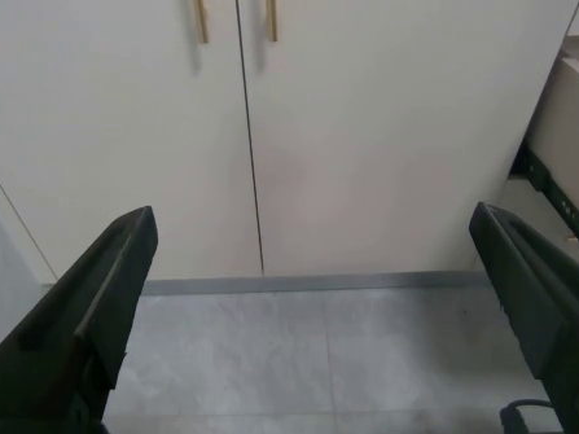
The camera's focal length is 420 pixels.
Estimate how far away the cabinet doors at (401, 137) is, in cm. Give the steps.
Real size ≈ 41.0 cm
Edge pixels: (251, 137), (521, 137)
Apparent size = 521 - 251 = 270 px
Distance from the camera = focal length * real size / apparent size = 420 * 41.0 / 270 = 63.8 cm
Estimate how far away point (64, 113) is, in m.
0.56
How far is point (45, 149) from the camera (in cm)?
59.5
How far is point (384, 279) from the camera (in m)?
0.94
